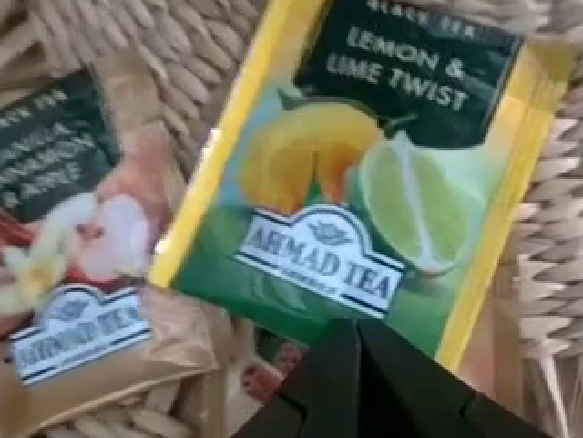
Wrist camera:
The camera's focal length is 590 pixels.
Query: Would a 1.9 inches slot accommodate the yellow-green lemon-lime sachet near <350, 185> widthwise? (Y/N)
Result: N.
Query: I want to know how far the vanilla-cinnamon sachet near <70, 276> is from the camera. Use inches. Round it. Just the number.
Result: 5
